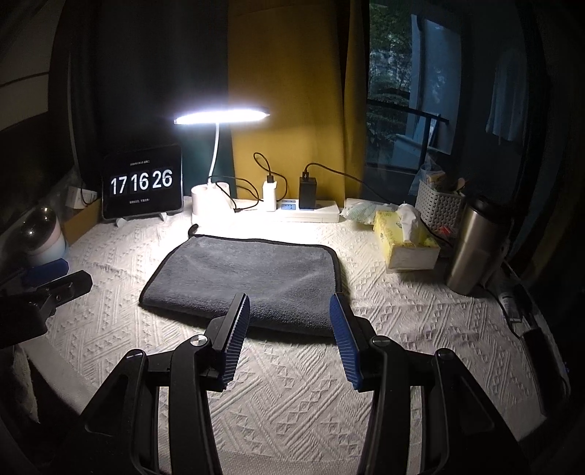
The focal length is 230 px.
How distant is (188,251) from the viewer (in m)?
0.383

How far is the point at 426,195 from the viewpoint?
0.451 m

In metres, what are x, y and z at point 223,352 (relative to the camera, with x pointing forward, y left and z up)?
(0.073, 0.024, -0.042)

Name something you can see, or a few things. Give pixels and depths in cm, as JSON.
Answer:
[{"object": "flip clock", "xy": [142, 182], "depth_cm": 48.6}, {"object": "steel flask", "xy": [475, 244], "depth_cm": 26.1}, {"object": "yellow tissue box", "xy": [406, 240], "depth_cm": 31.5}, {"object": "white desk lamp", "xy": [206, 202], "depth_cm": 49.2}, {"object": "worktop", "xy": [438, 329], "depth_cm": 25.4}]

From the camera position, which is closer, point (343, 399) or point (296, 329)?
point (343, 399)

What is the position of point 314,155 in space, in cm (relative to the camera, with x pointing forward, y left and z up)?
(48.5, -5.6, 18.9)

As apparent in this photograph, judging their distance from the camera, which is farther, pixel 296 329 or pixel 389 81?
pixel 389 81

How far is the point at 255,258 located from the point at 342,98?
0.367m

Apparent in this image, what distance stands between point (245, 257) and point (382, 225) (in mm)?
250

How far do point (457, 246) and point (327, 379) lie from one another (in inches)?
11.74

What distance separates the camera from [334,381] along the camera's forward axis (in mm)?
211

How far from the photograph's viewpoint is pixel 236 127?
47.9 centimetres

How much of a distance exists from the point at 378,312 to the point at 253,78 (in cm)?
50.8

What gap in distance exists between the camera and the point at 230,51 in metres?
0.362

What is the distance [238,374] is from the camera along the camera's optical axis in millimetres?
217

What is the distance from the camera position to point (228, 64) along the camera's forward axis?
1.261 ft

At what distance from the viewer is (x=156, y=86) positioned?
40.9cm

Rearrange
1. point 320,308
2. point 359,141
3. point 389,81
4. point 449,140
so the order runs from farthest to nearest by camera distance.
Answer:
point 389,81 → point 449,140 → point 359,141 → point 320,308
